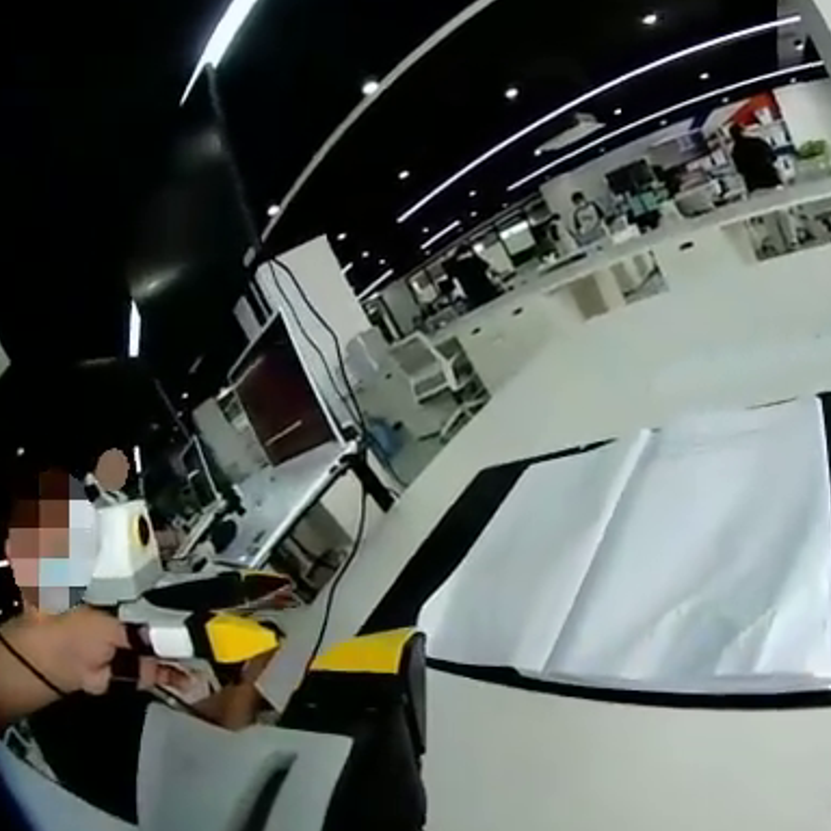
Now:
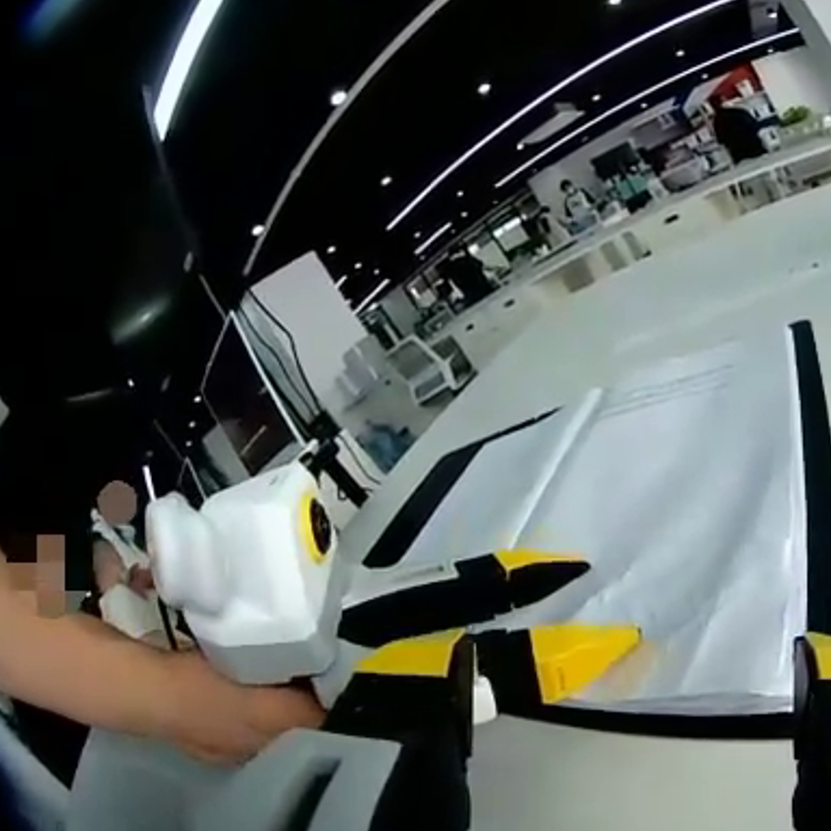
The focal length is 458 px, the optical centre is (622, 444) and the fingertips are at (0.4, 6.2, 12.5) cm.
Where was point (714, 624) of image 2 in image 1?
[773, 629]
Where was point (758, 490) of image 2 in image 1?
[798, 531]
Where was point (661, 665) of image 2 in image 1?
[733, 657]
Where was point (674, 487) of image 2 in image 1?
[728, 526]
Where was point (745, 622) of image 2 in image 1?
[795, 629]
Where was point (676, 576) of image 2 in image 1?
[737, 594]
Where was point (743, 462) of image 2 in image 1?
[784, 508]
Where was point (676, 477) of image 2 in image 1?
[729, 517]
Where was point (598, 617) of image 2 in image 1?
[675, 623]
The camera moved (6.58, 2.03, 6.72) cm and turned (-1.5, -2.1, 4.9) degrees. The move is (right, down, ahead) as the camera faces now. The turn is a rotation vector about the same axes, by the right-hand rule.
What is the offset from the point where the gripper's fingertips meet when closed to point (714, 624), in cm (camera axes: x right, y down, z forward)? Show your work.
Same point in image 1: (773, 629)
Lens distortion: too large to triangulate
Depth by eye ≈ 16.0 cm
Right of the camera ≈ 3.4 cm
Down from the camera ≈ 6.7 cm
Offset = (right, down, depth) - fingertips = (3.4, 6.7, 16.0) - (0.4, 6.2, 12.5) = (3.0, 0.5, 3.5) cm
Would closing now pinch that exact spot? no
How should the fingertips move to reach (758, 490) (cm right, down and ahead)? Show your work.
Same point in image 1: (798, 531)
Lens distortion: too large to triangulate
Depth by eye ≈ 21.3 cm
Right of the camera ≈ 6.6 cm
Down from the camera ≈ 2.2 cm
Offset = (right, down, depth) - fingertips = (6.6, 2.2, 21.3) - (0.4, 6.2, 12.5) = (6.2, -4.0, 8.8) cm
Would closing now pinch that exact spot? no
